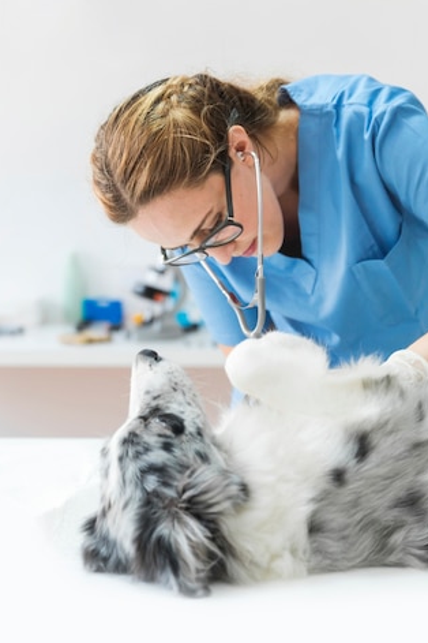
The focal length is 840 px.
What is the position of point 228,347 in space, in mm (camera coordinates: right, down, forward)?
(34, 61, 1973)

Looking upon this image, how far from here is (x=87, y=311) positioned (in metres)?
3.35

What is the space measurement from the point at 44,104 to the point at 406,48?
142 cm

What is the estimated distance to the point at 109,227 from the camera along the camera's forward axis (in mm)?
3353

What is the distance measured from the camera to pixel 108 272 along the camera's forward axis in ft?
11.1

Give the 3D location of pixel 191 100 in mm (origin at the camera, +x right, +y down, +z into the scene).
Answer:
(-40, -397, 1491)

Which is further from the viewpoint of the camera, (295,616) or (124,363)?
(124,363)

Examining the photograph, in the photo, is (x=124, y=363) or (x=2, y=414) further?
(x=2, y=414)

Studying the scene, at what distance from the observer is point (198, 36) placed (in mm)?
3196

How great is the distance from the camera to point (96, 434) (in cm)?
341

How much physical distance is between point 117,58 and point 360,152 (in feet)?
6.11

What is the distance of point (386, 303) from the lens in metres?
1.76

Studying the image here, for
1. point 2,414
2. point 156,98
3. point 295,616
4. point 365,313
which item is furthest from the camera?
point 2,414

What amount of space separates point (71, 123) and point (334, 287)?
190cm

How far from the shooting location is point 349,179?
1.68m

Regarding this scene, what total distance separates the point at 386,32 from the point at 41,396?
1.95 metres

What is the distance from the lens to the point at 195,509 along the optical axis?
1067 mm

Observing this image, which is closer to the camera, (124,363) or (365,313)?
(365,313)

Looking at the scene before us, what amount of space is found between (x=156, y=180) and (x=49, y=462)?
626mm

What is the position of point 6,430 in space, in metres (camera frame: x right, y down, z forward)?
(-0.84, 0.44, 3.44)

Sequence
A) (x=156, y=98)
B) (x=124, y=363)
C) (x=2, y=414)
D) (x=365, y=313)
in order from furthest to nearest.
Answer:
(x=2, y=414)
(x=124, y=363)
(x=365, y=313)
(x=156, y=98)

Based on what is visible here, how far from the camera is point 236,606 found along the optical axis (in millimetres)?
1037

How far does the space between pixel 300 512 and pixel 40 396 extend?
2.44m
